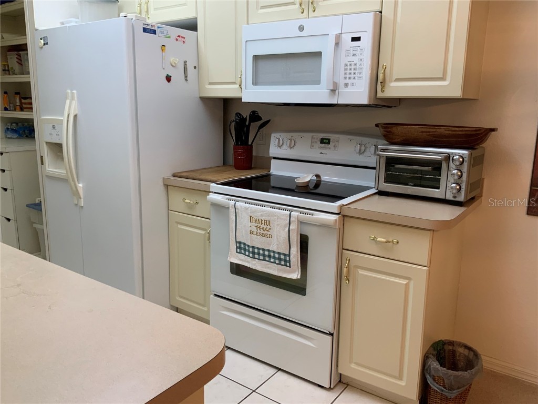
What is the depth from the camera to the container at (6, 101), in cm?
462.2
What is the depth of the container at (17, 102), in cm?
447.5
